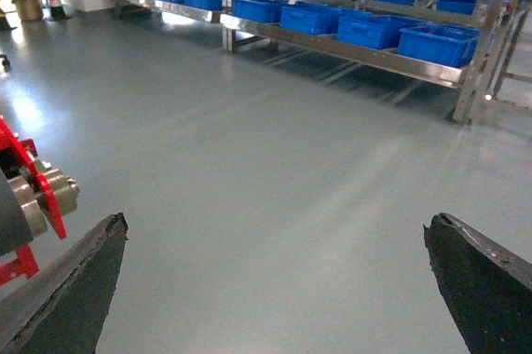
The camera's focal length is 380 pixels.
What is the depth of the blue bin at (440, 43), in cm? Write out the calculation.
Actual size ≈ 42.2 cm
Opposite edges: (400, 35), (474, 50)
Apparent size = √((474 − 400)² + (50 − 35)²) = 76 px
Distance = focal length × actual size ÷ apparent size = 380 × 42.2 ÷ 76 = 211.0 cm
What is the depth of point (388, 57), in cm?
228.1
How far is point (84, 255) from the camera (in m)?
0.079
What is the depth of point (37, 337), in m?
0.062
